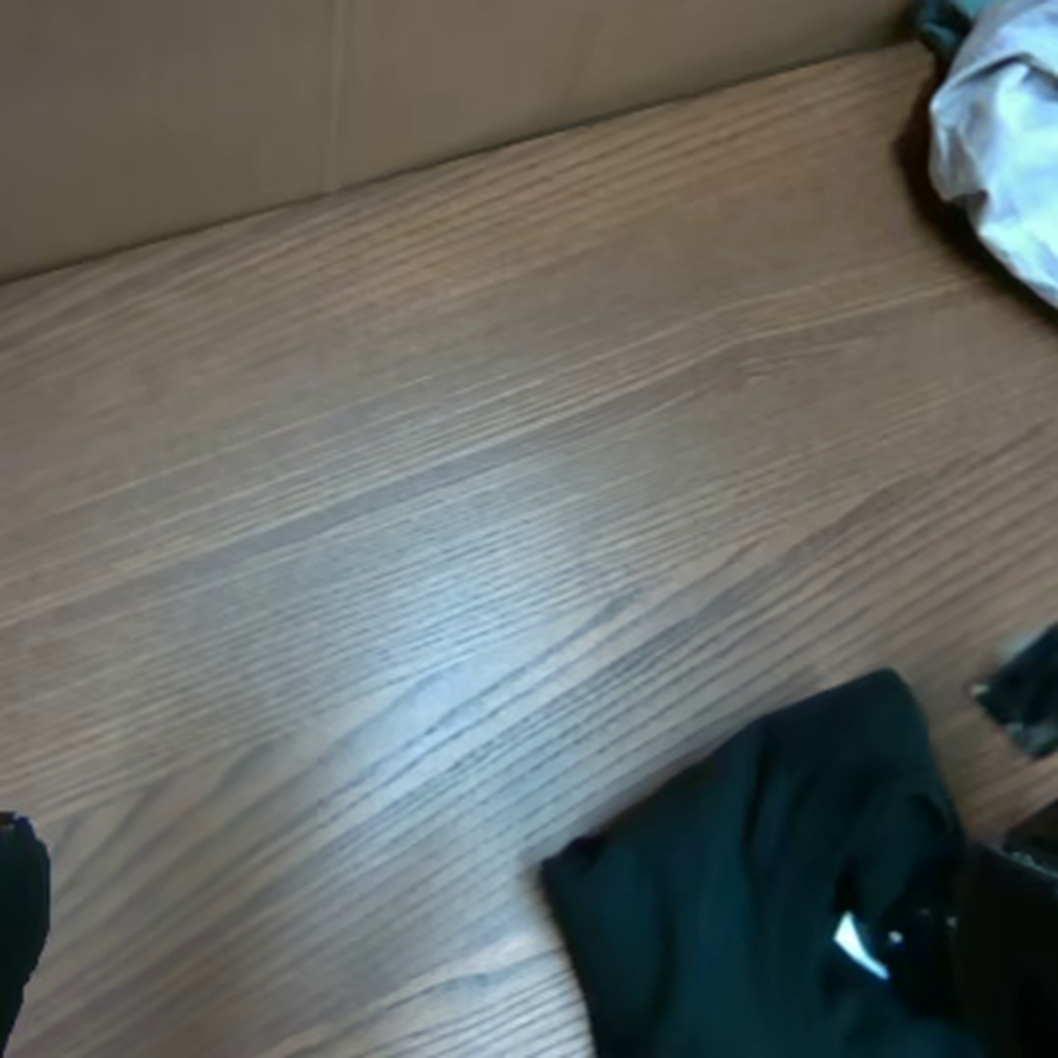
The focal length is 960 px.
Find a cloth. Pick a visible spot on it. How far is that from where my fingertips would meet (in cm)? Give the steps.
Where the fingertips would meet: at (500, 869), depth ≈ 9.5 cm
Cloth: at (803, 827), depth ≈ 43.4 cm
Forward = object depth − fingertip depth = 43.4 − 9.5 = 33.9 cm
Right of the fingertips ≈ 13.5 cm
Down from the fingertips ≈ 10.1 cm
Total distance = √(forward² + right² + down²) = √(33.9² + 13.5² + 10.1²) = 37.9 cm
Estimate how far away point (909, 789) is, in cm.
43.9
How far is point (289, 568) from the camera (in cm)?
45.4
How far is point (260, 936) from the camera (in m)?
0.408
